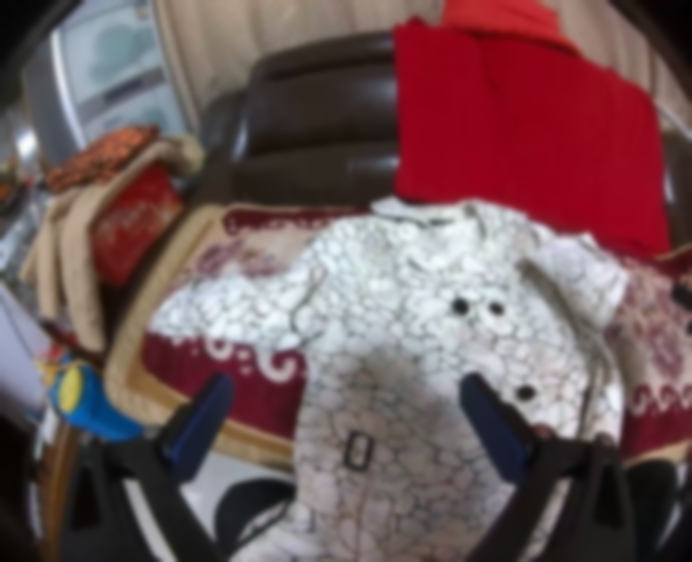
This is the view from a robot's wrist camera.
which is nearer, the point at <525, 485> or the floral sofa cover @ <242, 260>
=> The point at <525, 485>
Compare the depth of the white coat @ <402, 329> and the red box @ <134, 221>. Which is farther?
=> The red box
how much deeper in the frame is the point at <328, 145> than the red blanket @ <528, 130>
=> Around 7.2 in
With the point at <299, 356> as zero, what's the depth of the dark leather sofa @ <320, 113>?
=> Around 9.0 in
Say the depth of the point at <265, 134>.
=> Around 25.4 in
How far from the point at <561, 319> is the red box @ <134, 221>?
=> Around 32.5 in
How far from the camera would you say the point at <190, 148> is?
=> Around 25.0 in
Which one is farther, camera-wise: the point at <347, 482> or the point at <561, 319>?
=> The point at <561, 319>
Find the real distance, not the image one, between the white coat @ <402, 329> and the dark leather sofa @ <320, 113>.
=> Around 23.0 in
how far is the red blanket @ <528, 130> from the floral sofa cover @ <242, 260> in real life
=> Around 27.7 in
